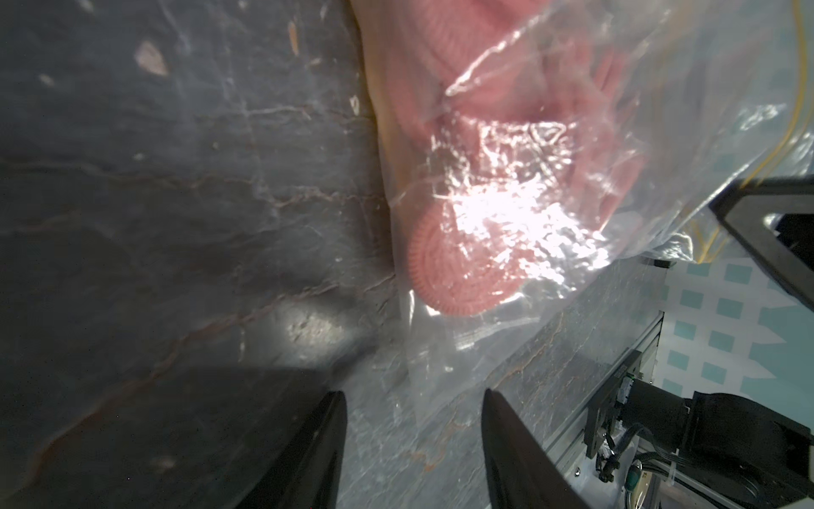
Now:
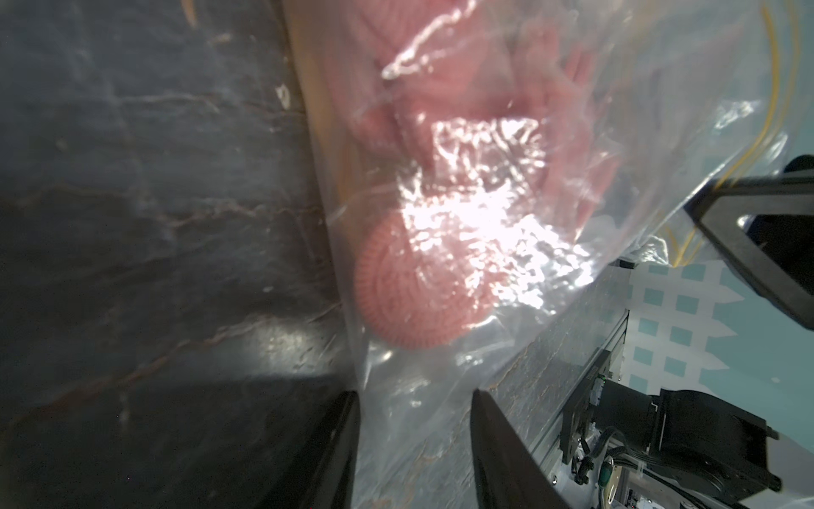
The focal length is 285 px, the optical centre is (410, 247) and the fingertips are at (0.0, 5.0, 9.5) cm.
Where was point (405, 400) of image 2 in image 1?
[440, 363]
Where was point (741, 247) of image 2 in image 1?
[765, 244]
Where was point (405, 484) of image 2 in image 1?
[438, 444]
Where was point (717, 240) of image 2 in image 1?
[741, 237]
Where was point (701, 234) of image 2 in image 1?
[725, 231]
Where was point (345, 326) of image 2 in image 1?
[396, 292]
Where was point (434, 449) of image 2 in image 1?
[463, 418]
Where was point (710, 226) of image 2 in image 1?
[734, 224]
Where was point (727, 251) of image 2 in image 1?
[752, 249]
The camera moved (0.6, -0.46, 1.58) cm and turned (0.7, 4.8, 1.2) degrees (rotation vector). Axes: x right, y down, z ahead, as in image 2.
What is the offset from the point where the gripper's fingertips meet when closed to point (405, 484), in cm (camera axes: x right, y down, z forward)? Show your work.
In image 1: (438, 444)
Lens distortion: small
With the camera's turn undone = (438, 444) rotated by (-0.7, -4.8, -1.2) degrees = (418, 448)
Parallax in y = 448 - 484 = -36 px
Pixels from centre = 448 - 247 = 201 px
Depth = (focal length · move down - pixels from centre · move ahead) / parallax = (285 · (-0.46) - 201 · 1.58) / (-36) = (-131.1 - 317.58) / (-36) = -448.68 / (-36) = 12.5 cm
Right of the camera ≈ -0.2 cm
Down from the camera ≈ 9.8 cm
Offset = (right, down, depth) - fingertips = (-0.2, 9.8, 12.5) - (0.0, 5.0, 9.5) = (-0.2, 4.8, 3.0) cm
If I closed now, would that point be between the fingertips? no
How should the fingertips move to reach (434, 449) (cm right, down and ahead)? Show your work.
In image 1: (463, 418)
Lens distortion: small
With the camera's turn undone = (463, 418) rotated by (-0.7, -4.8, -1.2) degrees = (442, 420)
Parallax in y = 420 - 449 = -29 px
Pixels from centre = 420 - 247 = 173 px
Depth = (focal length · move down - pixels from centre · move ahead) / parallax = (285 · (-0.46) - 173 · 1.58) / (-29) = (-131.1 - 273.34) / (-29) = -404.44 / (-29) = 13.9 cm
Right of the camera ≈ 1.1 cm
Down from the camera ≈ 9.3 cm
Offset = (right, down, depth) - fingertips = (1.1, 9.3, 13.9) - (0.0, 5.0, 9.5) = (1.1, 4.3, 4.4) cm
If I closed now, would that point be between the fingertips? no
